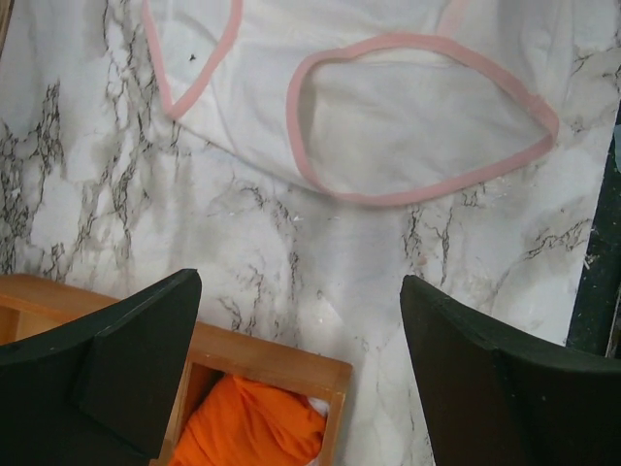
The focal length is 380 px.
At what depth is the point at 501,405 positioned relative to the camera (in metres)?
0.068

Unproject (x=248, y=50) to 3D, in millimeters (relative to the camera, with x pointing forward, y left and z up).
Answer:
(256, 44, 126)

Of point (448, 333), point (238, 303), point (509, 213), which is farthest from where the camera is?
point (238, 303)

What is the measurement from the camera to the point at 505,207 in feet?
0.747

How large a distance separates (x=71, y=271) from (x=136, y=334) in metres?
0.231

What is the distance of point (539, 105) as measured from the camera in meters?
0.223

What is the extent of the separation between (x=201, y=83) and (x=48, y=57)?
0.424 ft

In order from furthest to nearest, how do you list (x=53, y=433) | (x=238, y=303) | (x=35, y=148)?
1. (x=35, y=148)
2. (x=238, y=303)
3. (x=53, y=433)

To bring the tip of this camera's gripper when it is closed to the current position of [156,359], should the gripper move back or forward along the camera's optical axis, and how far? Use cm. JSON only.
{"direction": "back", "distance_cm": 4.0}

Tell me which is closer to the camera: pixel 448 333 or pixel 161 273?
pixel 448 333

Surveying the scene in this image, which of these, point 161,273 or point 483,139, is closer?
point 483,139

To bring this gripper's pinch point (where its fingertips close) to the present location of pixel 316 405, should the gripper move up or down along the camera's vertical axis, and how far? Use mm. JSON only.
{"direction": "down", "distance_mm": 73}

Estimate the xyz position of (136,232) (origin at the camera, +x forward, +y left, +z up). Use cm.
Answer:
(27.3, 12.8, 0.4)

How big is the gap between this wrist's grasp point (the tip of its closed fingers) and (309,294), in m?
0.103

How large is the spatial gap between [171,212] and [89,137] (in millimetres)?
87

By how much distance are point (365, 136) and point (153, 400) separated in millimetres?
192

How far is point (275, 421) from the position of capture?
20.9 centimetres

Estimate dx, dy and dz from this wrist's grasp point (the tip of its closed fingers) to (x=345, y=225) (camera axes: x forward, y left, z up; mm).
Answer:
(96, -27, 26)

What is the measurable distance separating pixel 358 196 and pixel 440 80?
0.087 metres

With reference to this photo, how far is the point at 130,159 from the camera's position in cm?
27.3

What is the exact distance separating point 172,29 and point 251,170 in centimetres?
11.8

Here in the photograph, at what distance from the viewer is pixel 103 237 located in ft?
0.912

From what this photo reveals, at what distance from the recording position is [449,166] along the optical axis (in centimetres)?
23.3

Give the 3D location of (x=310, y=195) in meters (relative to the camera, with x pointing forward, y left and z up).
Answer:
(0.249, 0.001, 0.027)

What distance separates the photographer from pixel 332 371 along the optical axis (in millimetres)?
226

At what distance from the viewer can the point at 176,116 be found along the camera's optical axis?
26.6 centimetres

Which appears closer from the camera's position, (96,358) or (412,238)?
(96,358)
